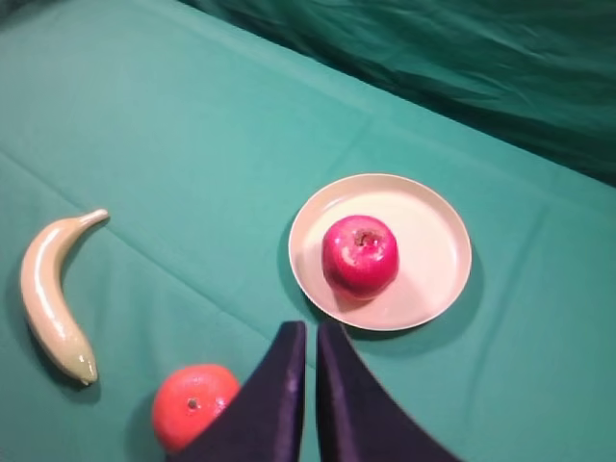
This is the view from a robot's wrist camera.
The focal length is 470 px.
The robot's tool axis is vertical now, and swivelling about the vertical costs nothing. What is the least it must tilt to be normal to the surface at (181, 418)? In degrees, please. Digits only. 7
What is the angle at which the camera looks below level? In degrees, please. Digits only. 58
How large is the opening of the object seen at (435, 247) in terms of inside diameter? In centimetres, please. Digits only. 17.7
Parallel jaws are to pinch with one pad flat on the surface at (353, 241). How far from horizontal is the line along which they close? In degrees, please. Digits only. 89
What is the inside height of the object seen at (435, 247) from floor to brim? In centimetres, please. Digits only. 1.6
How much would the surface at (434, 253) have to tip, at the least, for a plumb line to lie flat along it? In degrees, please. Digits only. 88
